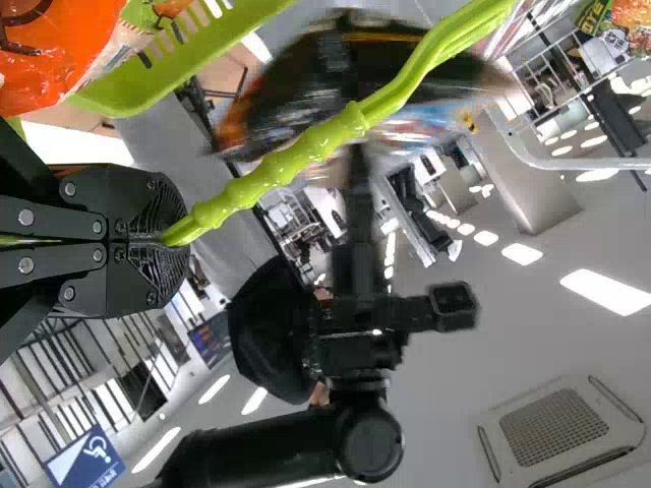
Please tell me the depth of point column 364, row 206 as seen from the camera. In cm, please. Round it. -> 34
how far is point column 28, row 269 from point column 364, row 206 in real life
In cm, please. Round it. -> 26
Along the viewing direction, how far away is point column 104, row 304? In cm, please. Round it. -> 15
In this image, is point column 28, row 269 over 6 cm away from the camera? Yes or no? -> yes
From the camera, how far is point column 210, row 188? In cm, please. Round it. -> 160
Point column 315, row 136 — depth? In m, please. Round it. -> 0.18
